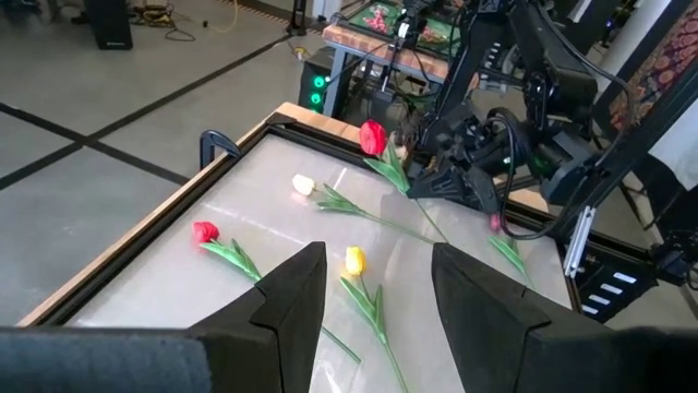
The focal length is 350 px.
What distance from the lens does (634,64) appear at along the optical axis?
330.7 cm

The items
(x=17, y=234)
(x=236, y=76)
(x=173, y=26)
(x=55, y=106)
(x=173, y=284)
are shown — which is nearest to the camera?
(x=173, y=284)

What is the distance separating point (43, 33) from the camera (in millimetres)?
2818

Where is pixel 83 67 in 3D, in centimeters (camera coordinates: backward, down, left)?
(-258.8, -98.0, 198.3)

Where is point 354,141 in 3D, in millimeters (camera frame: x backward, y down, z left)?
(-921, -151, -10)

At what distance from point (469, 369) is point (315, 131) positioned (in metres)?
0.854

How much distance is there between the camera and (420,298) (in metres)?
0.592

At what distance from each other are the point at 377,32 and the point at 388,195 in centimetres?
133.8

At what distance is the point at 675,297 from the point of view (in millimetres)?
2124

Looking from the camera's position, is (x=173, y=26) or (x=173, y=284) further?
(x=173, y=26)

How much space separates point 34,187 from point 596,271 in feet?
7.406

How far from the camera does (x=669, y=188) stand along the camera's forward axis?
2.409 meters

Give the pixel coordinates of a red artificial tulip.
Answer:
(373, 139)

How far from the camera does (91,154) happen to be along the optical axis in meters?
1.920

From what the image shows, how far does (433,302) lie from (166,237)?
0.451 meters

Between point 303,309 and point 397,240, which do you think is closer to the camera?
point 303,309

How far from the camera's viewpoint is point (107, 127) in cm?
213.1

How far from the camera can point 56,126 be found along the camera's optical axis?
79.92 inches
